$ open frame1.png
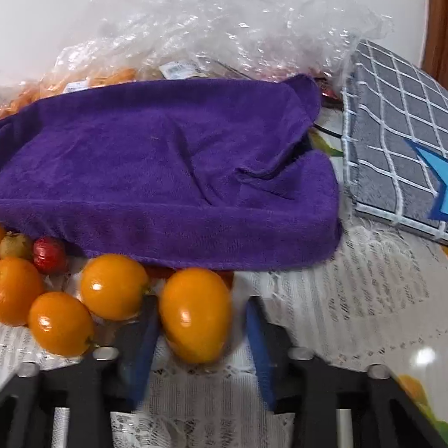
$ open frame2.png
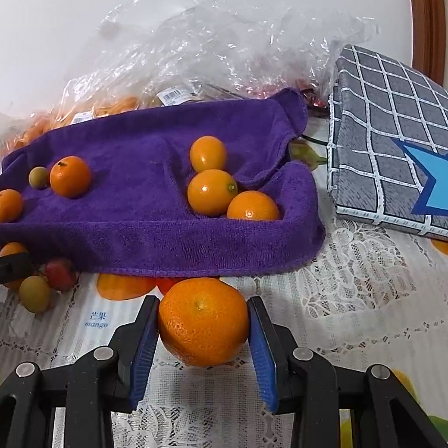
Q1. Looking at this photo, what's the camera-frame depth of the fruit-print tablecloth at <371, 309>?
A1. It's roughly 12.3 centimetres from the lens.

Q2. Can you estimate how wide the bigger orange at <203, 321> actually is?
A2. Best guess: 3.6 centimetres.

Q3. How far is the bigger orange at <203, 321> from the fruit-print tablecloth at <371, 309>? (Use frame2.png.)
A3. I get 9.7 centimetres.

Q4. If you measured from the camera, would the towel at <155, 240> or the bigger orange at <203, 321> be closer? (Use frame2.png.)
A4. Going with the bigger orange.

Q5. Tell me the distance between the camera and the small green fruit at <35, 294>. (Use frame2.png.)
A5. The depth is 14.8 centimetres.

